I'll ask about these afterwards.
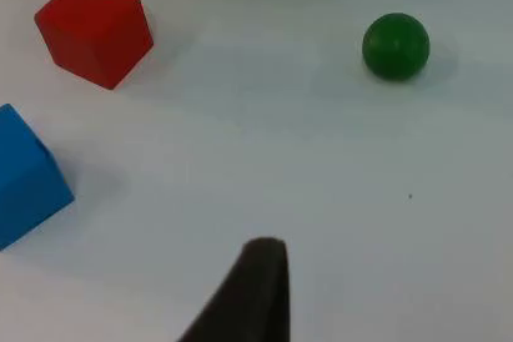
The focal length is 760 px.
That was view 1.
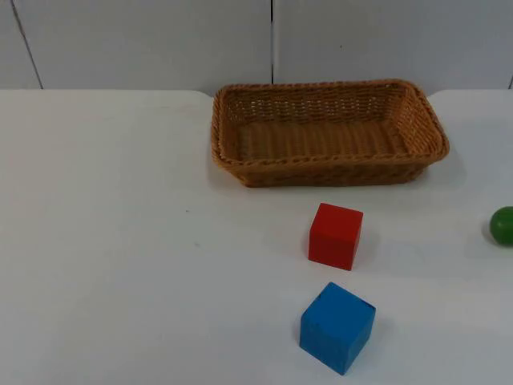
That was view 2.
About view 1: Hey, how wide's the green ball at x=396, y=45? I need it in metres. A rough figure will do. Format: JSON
{"value_m": 0.04}
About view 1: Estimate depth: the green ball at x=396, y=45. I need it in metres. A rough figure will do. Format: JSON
{"value_m": 0.48}
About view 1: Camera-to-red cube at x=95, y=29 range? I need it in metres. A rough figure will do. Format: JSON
{"value_m": 0.48}
